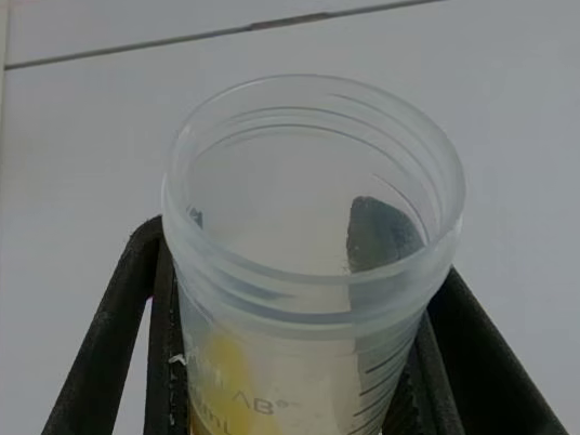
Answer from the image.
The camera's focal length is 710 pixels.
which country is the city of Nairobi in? Nairobi is in Kenya.
Which is at less depth: the point at (318, 320) or the point at (136, 103)? Return JSON. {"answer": "point at (318, 320)"}
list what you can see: clear plastic cup, black gripper fingers, white surface
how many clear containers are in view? There is one clear container.
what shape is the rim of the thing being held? The rim is round.
Please tell me the depth of the spot at (305, 294) as seen from the camera. [millimeters] Return JSON. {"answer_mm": 85}
